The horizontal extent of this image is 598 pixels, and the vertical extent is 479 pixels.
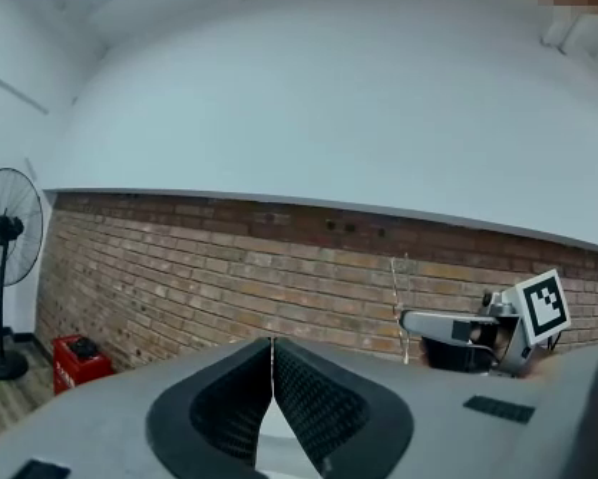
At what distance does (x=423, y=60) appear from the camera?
0.743 metres

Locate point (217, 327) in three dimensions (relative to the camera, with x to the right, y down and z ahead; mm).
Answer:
(-326, 366, 809)

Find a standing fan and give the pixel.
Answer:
(5, 240)

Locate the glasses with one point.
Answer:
(403, 299)

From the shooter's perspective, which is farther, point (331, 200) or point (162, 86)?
point (162, 86)

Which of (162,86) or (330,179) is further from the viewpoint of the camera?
(162,86)

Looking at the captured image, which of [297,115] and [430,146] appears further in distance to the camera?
[297,115]

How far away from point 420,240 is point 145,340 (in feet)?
4.212

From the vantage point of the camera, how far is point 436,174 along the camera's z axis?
66.9 cm

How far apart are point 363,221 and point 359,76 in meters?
0.604

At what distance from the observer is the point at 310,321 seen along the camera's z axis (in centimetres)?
77.4

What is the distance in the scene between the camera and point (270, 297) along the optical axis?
31.80 inches

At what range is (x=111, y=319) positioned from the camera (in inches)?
34.64

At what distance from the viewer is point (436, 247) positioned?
2.500ft

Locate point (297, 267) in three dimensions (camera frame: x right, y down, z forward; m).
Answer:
(-0.004, 0.106, 0.817)

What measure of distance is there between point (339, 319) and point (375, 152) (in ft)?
1.952

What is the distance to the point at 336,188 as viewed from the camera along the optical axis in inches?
27.78

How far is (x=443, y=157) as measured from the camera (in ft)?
2.212

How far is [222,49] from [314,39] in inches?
20.34
